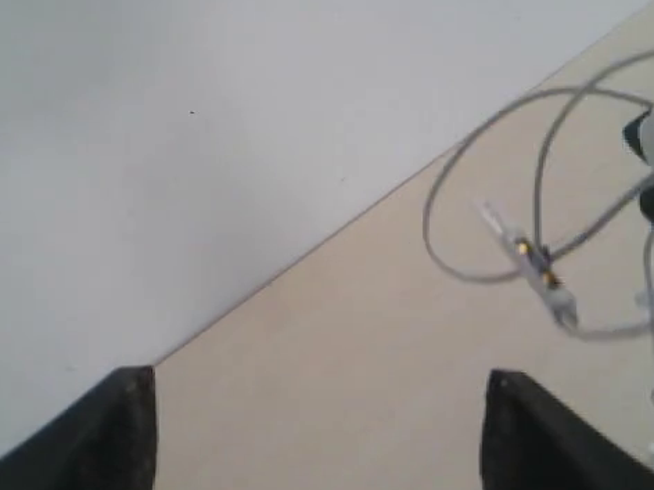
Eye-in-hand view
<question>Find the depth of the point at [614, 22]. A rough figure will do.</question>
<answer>66 centimeters.</answer>
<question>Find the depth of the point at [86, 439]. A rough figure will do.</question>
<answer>9 centimeters.</answer>
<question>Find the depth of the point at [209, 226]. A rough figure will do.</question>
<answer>47 centimeters.</answer>
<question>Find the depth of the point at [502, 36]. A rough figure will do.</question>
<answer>57 centimeters.</answer>
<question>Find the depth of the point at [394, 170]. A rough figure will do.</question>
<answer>56 centimeters.</answer>
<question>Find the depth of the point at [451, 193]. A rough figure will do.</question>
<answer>55 centimeters.</answer>
